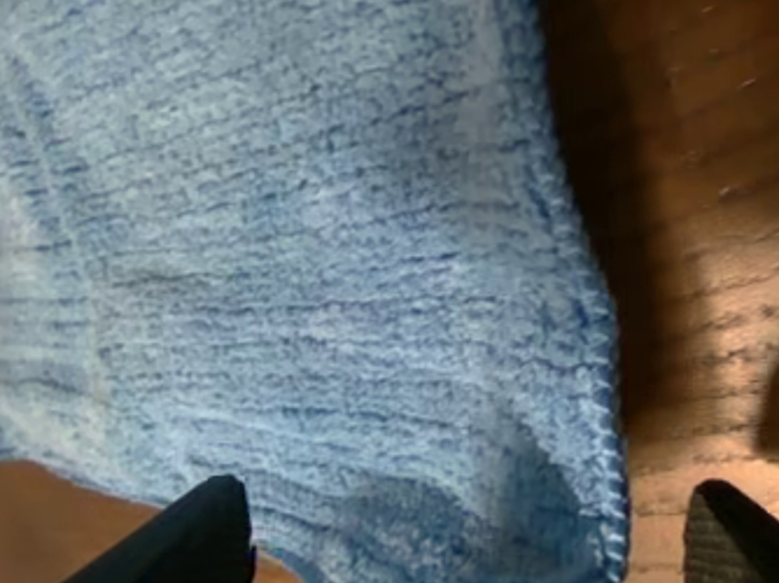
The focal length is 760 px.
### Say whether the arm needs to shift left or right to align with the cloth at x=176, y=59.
left

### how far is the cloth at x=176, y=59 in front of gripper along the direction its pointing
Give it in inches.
2.7

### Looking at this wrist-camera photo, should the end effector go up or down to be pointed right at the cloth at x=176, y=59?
up

